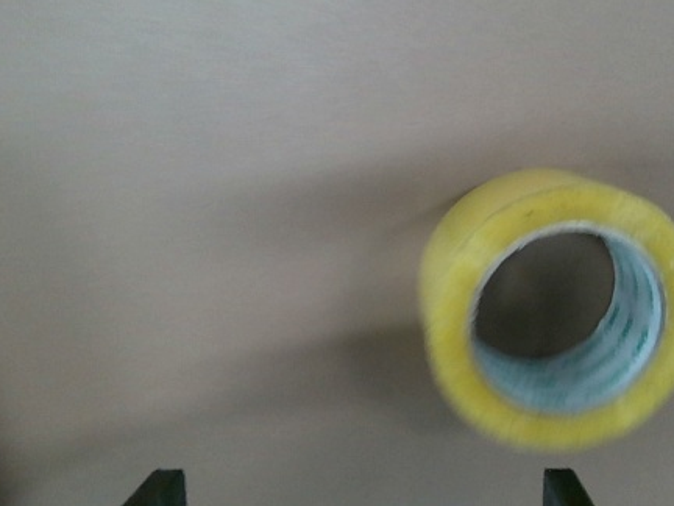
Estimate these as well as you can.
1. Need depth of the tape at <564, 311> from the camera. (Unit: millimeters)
around 271 millimetres
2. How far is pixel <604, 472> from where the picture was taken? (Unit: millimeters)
around 294 millimetres
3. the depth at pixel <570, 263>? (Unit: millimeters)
around 265 millimetres
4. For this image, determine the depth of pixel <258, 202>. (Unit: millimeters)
around 266 millimetres
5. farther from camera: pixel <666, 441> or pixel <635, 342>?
pixel <666, 441>
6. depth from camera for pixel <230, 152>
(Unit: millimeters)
around 261 millimetres
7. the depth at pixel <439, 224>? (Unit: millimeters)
around 264 millimetres
